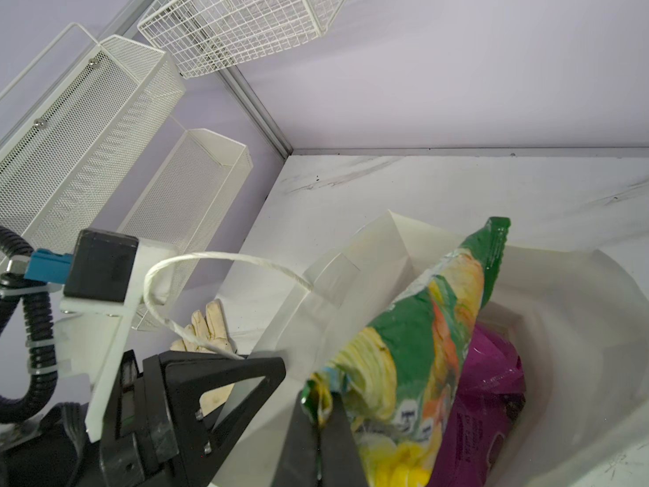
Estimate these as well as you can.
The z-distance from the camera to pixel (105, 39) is 0.415 m.
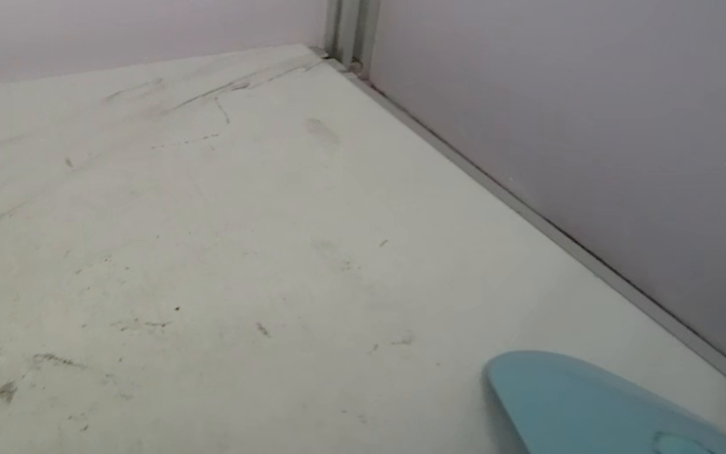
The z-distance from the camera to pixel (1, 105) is 0.345 m.
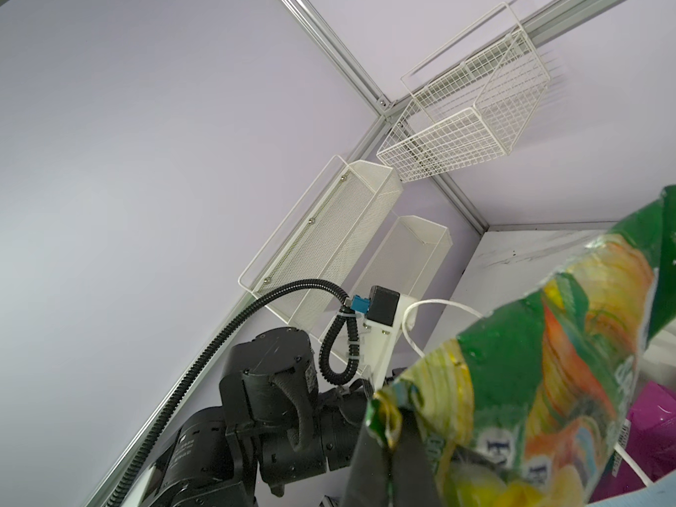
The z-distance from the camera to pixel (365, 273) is 0.748 m.
